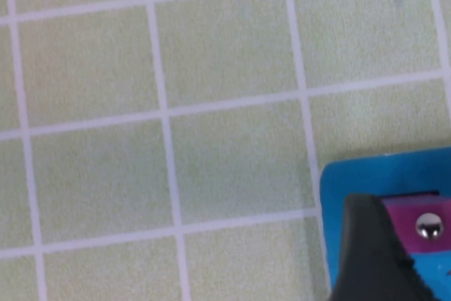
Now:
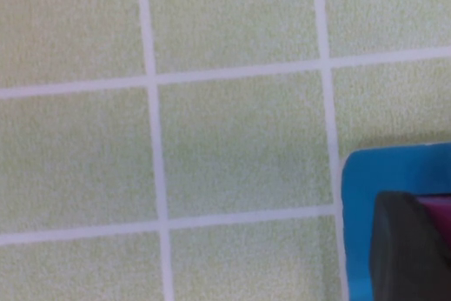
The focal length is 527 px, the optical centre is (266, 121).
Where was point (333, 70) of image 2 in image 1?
[309, 98]
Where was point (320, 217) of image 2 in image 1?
[305, 219]
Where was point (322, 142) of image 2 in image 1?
[304, 156]
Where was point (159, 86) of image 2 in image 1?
[170, 118]
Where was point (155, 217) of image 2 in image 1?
[172, 224]
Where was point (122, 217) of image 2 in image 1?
[145, 225]
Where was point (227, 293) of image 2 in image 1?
[232, 284]
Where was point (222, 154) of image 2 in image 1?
[224, 170]
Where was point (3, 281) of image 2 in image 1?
[51, 282]
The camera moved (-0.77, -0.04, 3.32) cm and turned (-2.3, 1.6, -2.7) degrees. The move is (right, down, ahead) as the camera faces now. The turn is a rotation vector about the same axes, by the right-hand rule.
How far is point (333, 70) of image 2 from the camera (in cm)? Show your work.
In image 1: (309, 98)
Lens distortion: small
Without the rotation = (309, 98) rotated by (2.3, -1.6, 2.7) degrees = (296, 79)
Disparity in x = 296 − 333 = -37 px
Pixels from centre = 296 − 266 = 30 px
Depth = (focal length × move right − pixels from centre × move ahead) / disparity = (527 × (-0.77) − 30 × 3.32) / (-37) = (-405.79 − 99.6) / (-37) = -505.39 / (-37) = 13.7 cm
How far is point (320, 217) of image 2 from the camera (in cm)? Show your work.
In image 1: (305, 219)
Lens distortion: small
Without the rotation = (305, 219) rotated by (2.3, -1.6, 2.7) degrees = (286, 198)
Disparity in x = 286 − 320 = -34 px
Pixels from centre = 286 − 266 = 20 px
Depth = (focal length × move right − pixels from centre × move ahead) / disparity = (527 × (-0.77) − 20 × 3.32) / (-34) = (-405.79 − 66.4) / (-34) = -472.19 / (-34) = 13.9 cm
